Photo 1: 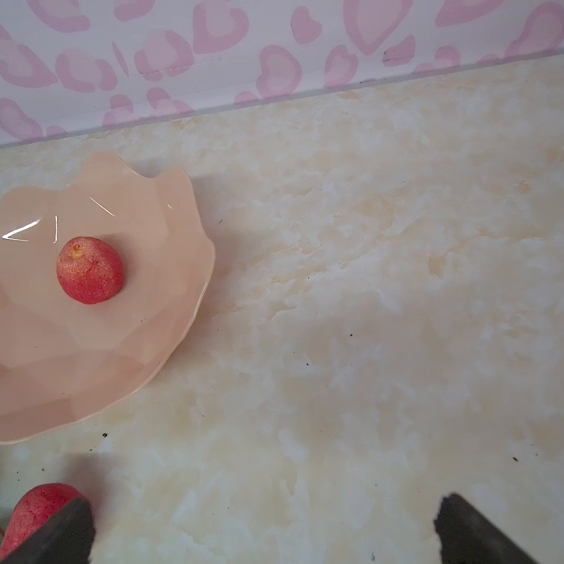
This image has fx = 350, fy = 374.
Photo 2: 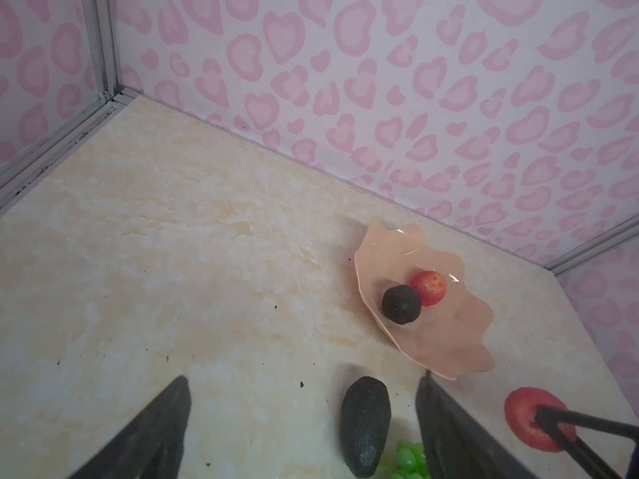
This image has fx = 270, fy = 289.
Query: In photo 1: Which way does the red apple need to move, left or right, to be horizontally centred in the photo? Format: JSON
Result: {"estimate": "right"}
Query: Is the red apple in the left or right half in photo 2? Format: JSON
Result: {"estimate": "right"}
